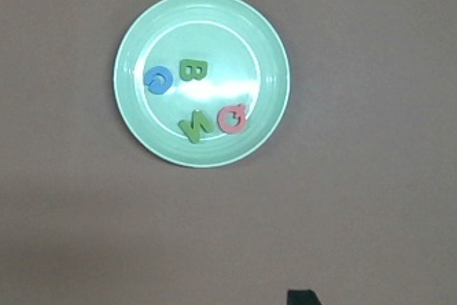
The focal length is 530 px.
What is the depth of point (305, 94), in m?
0.623
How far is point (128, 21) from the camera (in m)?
0.622
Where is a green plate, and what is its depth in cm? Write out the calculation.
Location: (203, 69)
Endpoints: (114, 79), (288, 79)
Size in pixels = 288 − 114 = 174 px
True size ≈ 19.7 cm
Distance from the camera = focal length × true size / size in pixels = 530 × 19.7 / 174 = 60.0 cm
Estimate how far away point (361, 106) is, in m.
0.624
